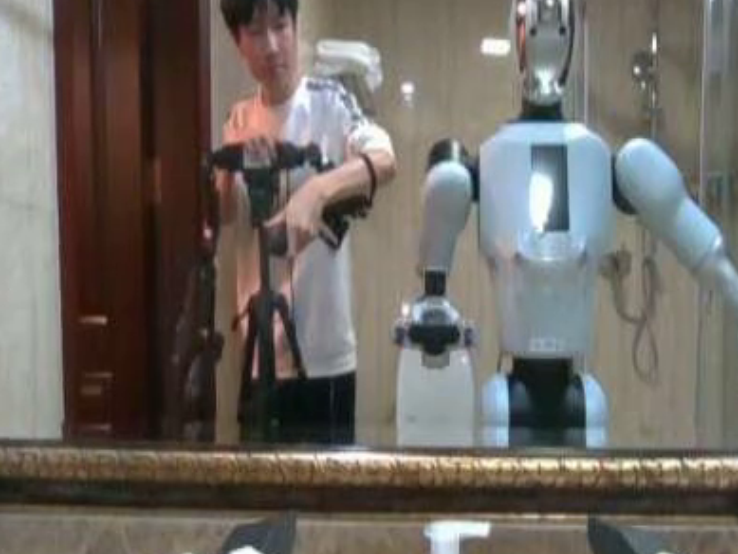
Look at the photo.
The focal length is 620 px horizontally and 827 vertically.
Question: How distant is the surface at [437, 553] from the surface at [0, 414]? Reply in plain English.
Answer: The distance of the surface at [0, 414] from the surface at [437, 553] is about 87.5 cm.

Question: So how far away from us is the surface at [606, 183] in this picture? Reply in plain English.
Answer: Relative to the camera, the surface at [606, 183] sits at a depth of 117.2 cm.

Question: Range to the surface at [437, 553]? Reply in plain English.
Answer: The depth of the surface at [437, 553] is 46.8 cm.

Question: Of the two, the surface at [598, 82] and the surface at [0, 414], which is closest to the camera? Reply in plain English.
Answer: Out of the surface at [598, 82] and the surface at [0, 414], closest to the camera is the surface at [0, 414].

Question: I want the depth gap: how far behind the surface at [55, 147] is the surface at [224, 236]? Reply in plain English.
Answer: The depth of the surface at [224, 236] minus the depth of the surface at [55, 147] comes out to 41.7 cm.

